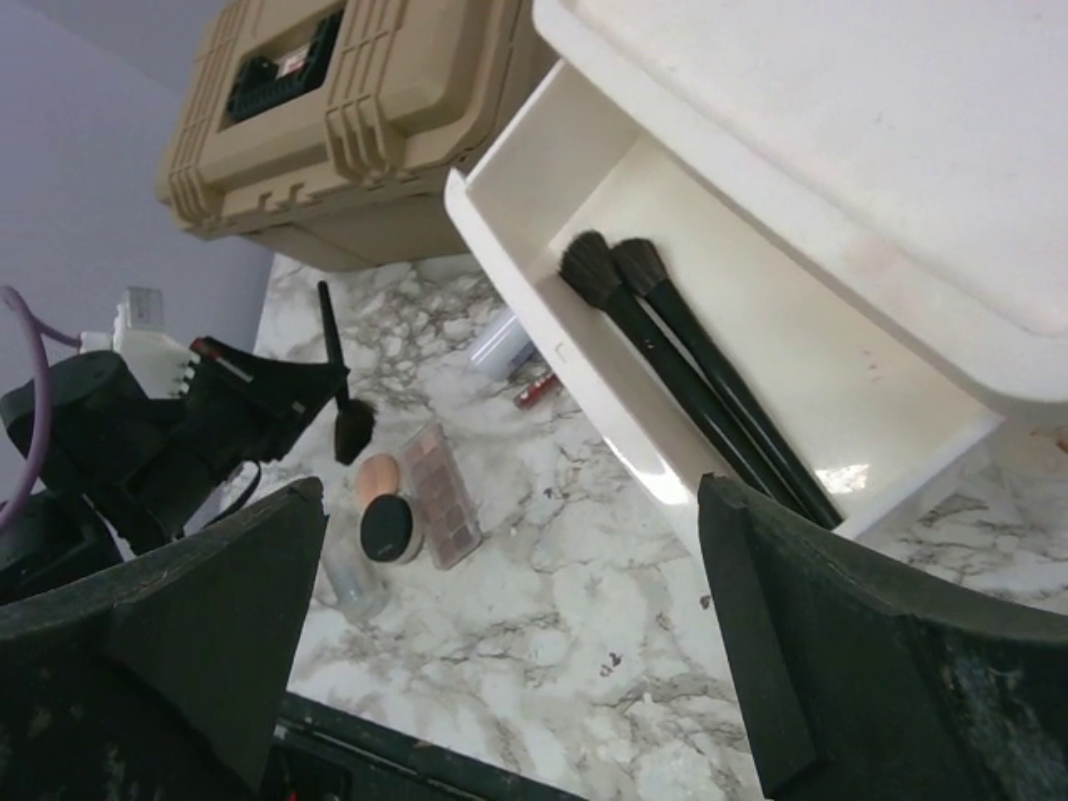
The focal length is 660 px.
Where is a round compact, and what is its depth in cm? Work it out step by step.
Position in the image: (391, 534)
Endpoints: (392, 494), (392, 563)
Apparent size = 563 - 494 = 69 px
Actual size ≈ 6.1 cm
Distance = focal length × actual size / apparent size = 660 × 6.1 / 69 = 58.3 cm
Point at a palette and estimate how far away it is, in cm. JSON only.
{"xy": [439, 493], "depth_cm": 59.2}
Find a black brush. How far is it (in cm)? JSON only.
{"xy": [639, 262], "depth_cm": 31.2}
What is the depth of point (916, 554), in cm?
36.3
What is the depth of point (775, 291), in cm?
27.7
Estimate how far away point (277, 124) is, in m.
0.496
